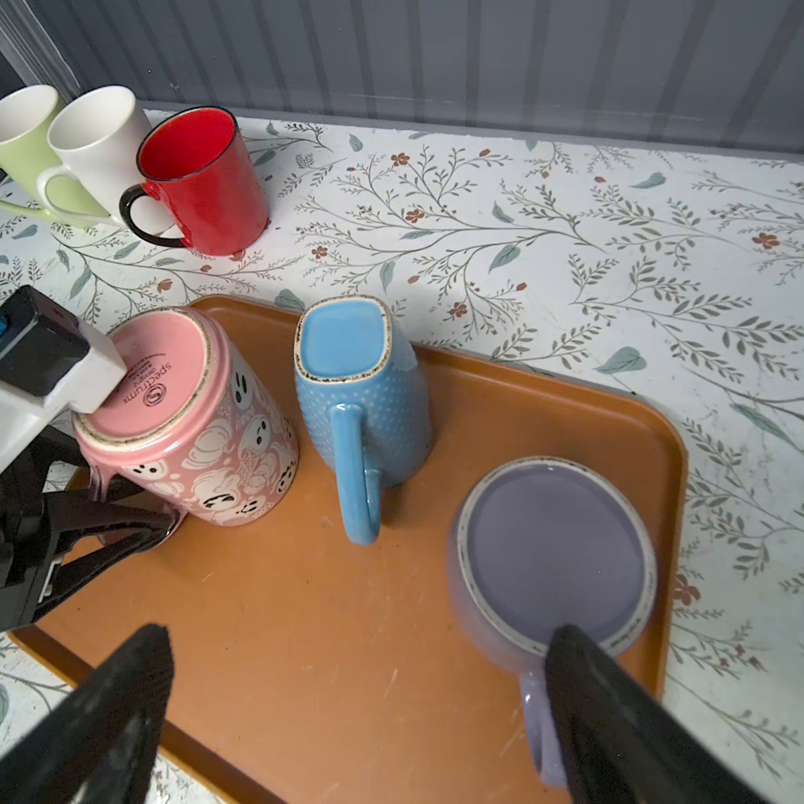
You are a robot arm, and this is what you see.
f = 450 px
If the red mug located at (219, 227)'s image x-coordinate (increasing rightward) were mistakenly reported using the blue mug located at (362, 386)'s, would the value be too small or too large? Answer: too large
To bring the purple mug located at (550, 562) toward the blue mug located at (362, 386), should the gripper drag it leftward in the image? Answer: yes
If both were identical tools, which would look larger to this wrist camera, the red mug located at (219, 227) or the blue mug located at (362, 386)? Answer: the blue mug
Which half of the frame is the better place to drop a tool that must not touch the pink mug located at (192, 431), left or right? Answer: right
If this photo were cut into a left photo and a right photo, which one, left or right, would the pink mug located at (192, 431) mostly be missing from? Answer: right
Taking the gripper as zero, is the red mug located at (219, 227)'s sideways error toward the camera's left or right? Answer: left
